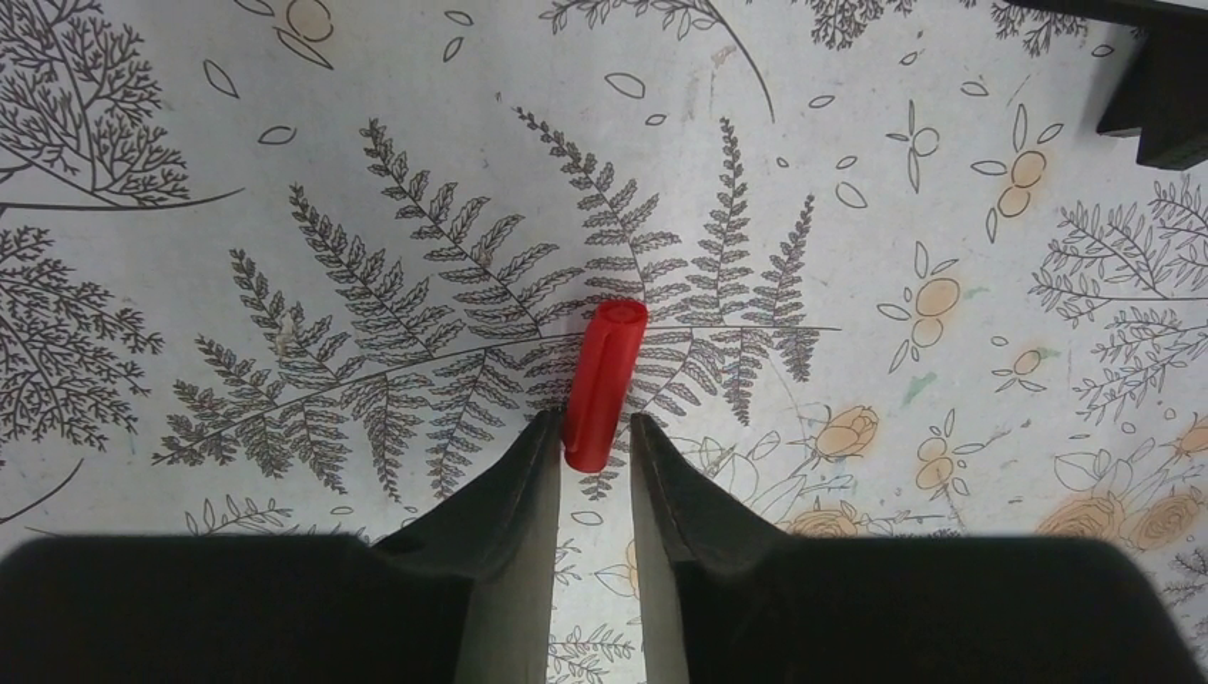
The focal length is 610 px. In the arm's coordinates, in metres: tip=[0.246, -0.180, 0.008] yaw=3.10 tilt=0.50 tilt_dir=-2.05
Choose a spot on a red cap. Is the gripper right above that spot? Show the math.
Red cap: at (618, 324)
Going straight down, the gripper lands at: (597, 425)
Offset right in the image ≈ 0.003 m
Offset up in the image ≈ 0.028 m
Image right, in the arm's axes = (cos(yaw), sin(yaw)) = (cos(3.10), sin(3.10)) = (-0.999, 0.042)
Image up, in the arm's axes = (-sin(yaw), cos(yaw)) = (-0.042, -0.999)
Move = offset right × image right + offset up × image up = 0.003 × (-0.999, 0.042) + 0.028 × (-0.042, -0.999) = (-0.004, -0.028) m
New position = tip + move = (0.246, -0.180) + (-0.004, -0.028) = (0.242, -0.208) m
Distance to move = √((-0.004)² + (-0.028)²) = 0.028 m
Lined up (within 0.02 m)? 0.028 ≥ 0.02, so no
